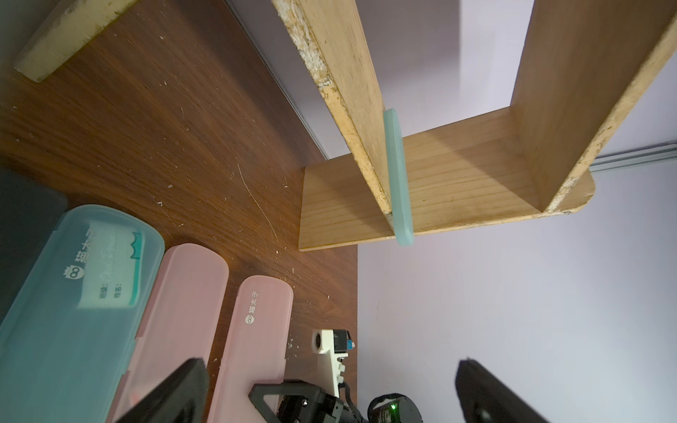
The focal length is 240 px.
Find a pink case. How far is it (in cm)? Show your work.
Pixel: (252, 362)
Endpoints: (225, 346), (285, 361)
Size in pixels = √((285 - 225)² + (361 - 346)²) = 62 px
True size ≈ 8.1 cm
Depth = focal length × true size / size in pixels = 240 × 8.1 / 62 = 31.4 cm
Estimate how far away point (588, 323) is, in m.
0.595
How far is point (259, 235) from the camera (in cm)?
40.1
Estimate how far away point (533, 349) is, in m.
0.617
